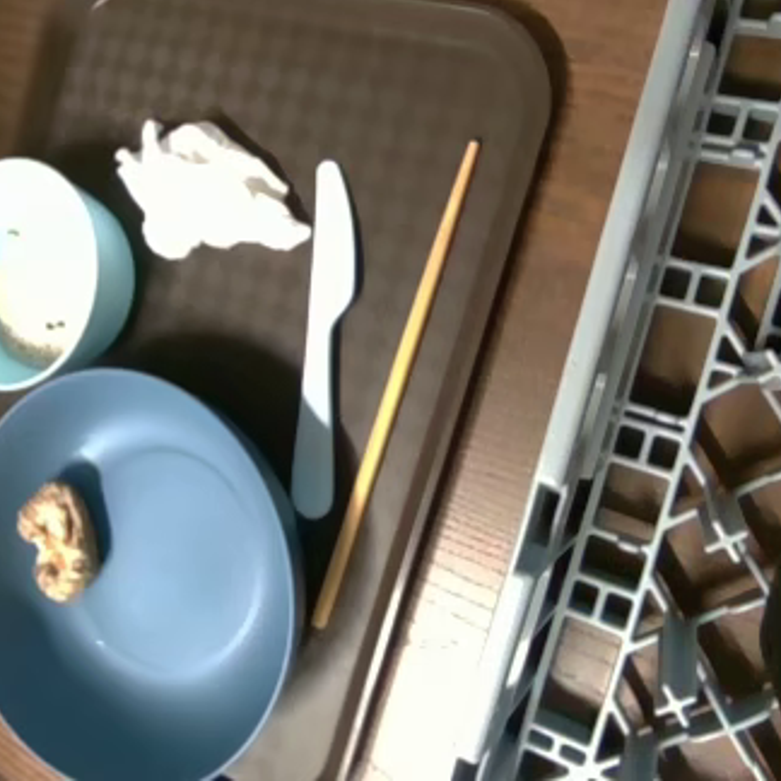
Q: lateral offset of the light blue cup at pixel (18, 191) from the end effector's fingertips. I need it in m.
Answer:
0.19 left
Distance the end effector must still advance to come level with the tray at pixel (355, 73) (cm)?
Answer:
33
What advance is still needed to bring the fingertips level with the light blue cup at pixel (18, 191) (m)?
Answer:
0.34
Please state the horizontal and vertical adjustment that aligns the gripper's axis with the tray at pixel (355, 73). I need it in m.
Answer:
0.01 left, 0.03 up
